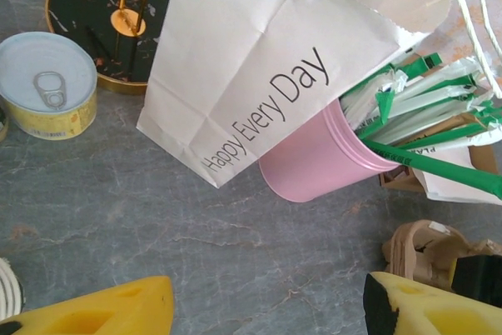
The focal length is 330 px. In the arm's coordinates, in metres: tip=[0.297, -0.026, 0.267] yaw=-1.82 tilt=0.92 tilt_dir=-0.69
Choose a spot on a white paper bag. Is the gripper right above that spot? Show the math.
White paper bag: pixel (261, 45)
Going straight down, the gripper lands at: (137, 288)
Error right in the image ≈ 0.022 m
Error up in the image ≈ 0.131 m
Image right, in the arm's axes = (cos(yaw), sin(yaw)) = (cos(-1.82), sin(-1.82)) = (-0.247, -0.969)
Image up, in the arm's axes = (-sin(yaw), cos(yaw)) = (0.969, -0.247)
Move = error right · image right + error up · image up = 0.022 · (-0.247, -0.969) + 0.131 · (0.969, -0.247) = (0.122, -0.054) m
New position = tip + move = (0.297, -0.026) + (0.122, -0.054) = (0.419, -0.080) m
Distance to move = √(0.122² + (-0.054)²) = 0.133 m
Lined up (within 0.02 m)? 0.133 ≥ 0.02, so no
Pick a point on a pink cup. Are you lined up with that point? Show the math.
Pink cup: pixel (322, 157)
Going straight down, the gripper lands at: (137, 288)
Error right in the image ≈ 0.138 m
Error up in the image ≈ 0.117 m
Image right, in the arm's axes = (cos(yaw), sin(yaw)) = (cos(-1.82), sin(-1.82)) = (-0.247, -0.969)
Image up, in the arm's axes = (-sin(yaw), cos(yaw)) = (0.969, -0.247)
Move = error right · image right + error up · image up = 0.138 · (-0.247, -0.969) + 0.117 · (0.969, -0.247) = (0.079, -0.163) m
New position = tip + move = (0.297, -0.026) + (0.079, -0.163) = (0.376, -0.189) m
Distance to move = √(0.079² + (-0.163)²) = 0.181 m
Lined up (within 0.02 m)? 0.181 ≥ 0.02, so no
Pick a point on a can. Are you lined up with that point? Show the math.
Can: pixel (48, 77)
Going straight down, the gripper lands at: (137, 288)
Error right in the image ≈ -0.098 m
Error up in the image ≈ 0.165 m
Image right, in the arm's axes = (cos(yaw), sin(yaw)) = (cos(-1.82), sin(-1.82)) = (-0.247, -0.969)
Image up, in the arm's axes = (-sin(yaw), cos(yaw)) = (0.969, -0.247)
Move = error right · image right + error up · image up = -0.098 · (-0.247, -0.969) + 0.165 · (0.969, -0.247) = (0.184, 0.054) m
New position = tip + move = (0.297, -0.026) + (0.184, 0.054) = (0.481, 0.028) m
Distance to move = √(0.184² + 0.054²) = 0.192 m
Lined up (within 0.02 m)? 0.192 ≥ 0.02, so no
